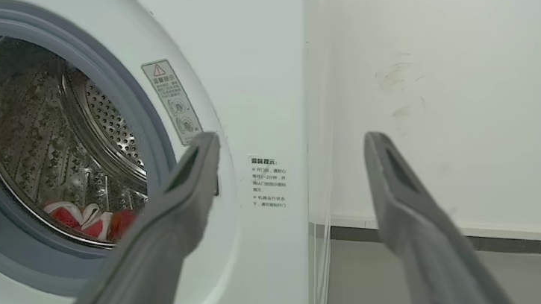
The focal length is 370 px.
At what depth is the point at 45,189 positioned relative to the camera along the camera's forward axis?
604 mm

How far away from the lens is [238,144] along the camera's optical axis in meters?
0.31

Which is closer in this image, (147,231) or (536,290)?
(147,231)

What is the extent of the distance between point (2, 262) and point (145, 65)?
34.3cm

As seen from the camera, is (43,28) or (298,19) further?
(43,28)

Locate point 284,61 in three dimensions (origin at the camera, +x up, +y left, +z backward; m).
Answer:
(0.070, -0.011, -0.278)

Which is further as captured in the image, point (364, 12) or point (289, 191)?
point (364, 12)

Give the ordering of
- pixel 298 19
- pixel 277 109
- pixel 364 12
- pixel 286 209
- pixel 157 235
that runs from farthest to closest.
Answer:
pixel 364 12 → pixel 286 209 → pixel 277 109 → pixel 298 19 → pixel 157 235

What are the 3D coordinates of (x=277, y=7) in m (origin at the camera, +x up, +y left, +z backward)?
(0.107, -0.006, -0.263)

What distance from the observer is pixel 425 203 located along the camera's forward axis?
3.27 inches

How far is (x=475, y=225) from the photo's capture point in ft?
3.07

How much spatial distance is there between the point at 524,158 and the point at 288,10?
83.9 centimetres

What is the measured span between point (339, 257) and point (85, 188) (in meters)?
0.63

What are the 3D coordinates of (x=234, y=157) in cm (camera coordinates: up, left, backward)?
(-0.4, 3.0, -32.0)

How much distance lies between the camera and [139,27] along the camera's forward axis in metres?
0.31

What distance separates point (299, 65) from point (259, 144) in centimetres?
7.6

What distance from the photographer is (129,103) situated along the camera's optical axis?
0.34 m

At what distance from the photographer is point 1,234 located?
490 mm

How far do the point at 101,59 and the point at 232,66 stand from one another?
0.13 meters

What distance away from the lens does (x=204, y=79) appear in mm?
297

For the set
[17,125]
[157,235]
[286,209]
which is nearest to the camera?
[157,235]

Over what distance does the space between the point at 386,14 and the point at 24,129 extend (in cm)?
73.0

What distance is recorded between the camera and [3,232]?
497mm
